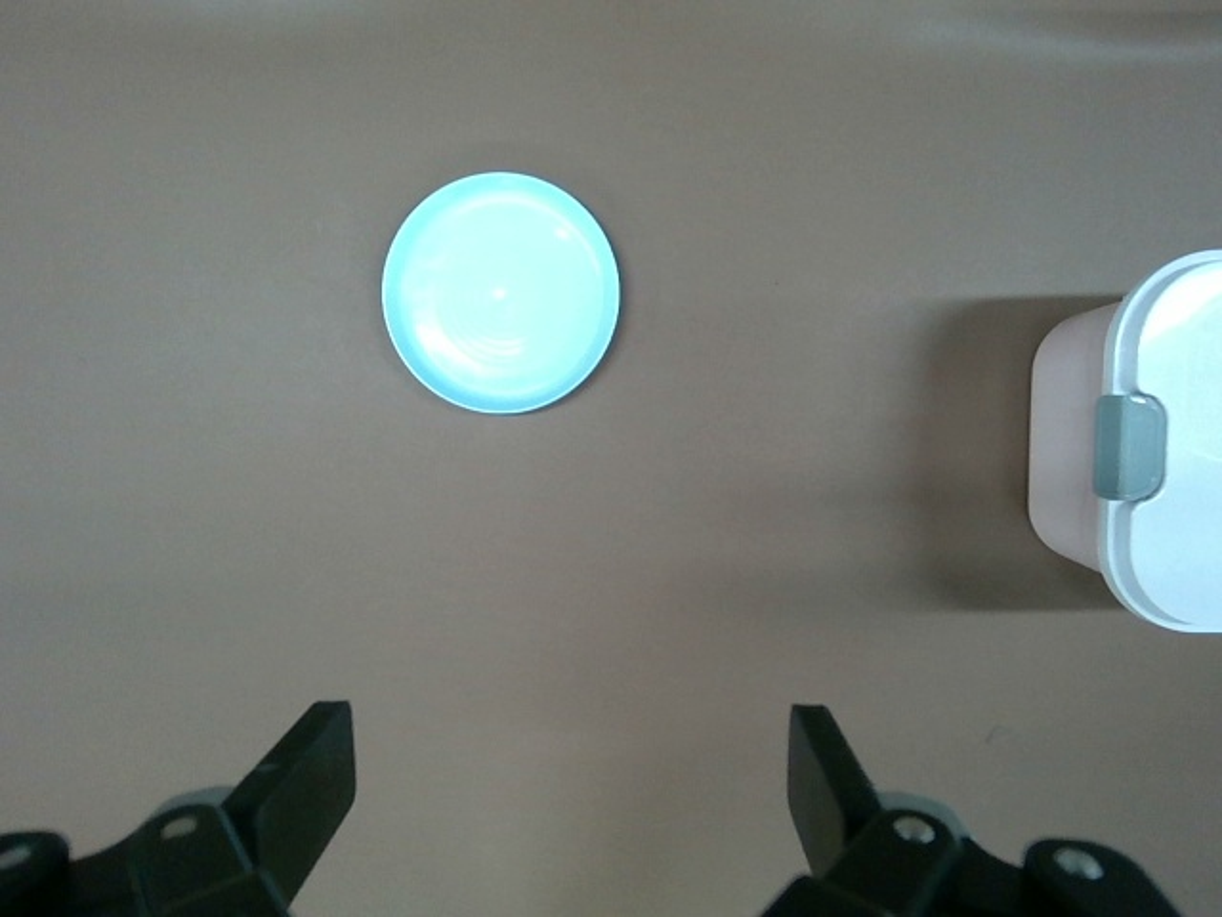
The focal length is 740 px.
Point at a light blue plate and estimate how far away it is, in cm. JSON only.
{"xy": [499, 277], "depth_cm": 59.0}
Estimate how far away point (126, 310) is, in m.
0.595
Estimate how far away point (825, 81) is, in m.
0.580
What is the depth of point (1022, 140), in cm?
58.4
